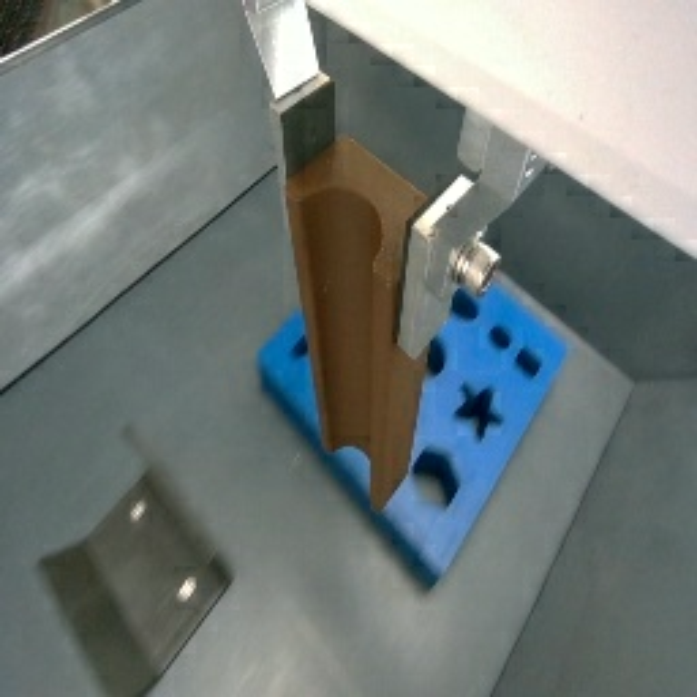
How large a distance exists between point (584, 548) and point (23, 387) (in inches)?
22.77

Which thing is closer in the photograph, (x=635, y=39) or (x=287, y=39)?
(x=635, y=39)

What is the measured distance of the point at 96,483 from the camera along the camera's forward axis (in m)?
0.41

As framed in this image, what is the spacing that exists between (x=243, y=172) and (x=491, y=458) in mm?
419

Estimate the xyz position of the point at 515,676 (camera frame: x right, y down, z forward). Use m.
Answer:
(0.144, 0.202, 0.345)

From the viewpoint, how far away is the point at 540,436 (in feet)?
1.47

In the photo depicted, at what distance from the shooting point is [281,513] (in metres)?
0.41

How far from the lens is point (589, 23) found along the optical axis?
0.215 ft

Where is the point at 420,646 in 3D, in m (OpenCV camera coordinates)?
(0.069, 0.193, 0.364)

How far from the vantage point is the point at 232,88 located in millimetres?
568

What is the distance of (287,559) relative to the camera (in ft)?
1.28

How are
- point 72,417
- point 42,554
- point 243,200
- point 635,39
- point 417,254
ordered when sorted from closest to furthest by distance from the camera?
point 635,39, point 417,254, point 42,554, point 72,417, point 243,200

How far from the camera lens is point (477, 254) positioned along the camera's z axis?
0.11 metres

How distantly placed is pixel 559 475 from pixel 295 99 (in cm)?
41.5

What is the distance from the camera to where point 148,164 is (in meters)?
0.52

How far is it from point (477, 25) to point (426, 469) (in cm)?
37.0

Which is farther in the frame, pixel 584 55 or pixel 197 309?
pixel 197 309

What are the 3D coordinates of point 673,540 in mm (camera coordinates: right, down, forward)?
(270, 117, 342)

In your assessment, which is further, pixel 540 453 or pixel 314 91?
pixel 540 453

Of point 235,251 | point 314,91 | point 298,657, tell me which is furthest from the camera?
point 235,251

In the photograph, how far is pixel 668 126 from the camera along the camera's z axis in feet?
0.20

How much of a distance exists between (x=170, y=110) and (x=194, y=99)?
34 millimetres

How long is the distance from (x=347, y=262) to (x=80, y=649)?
1.078 ft
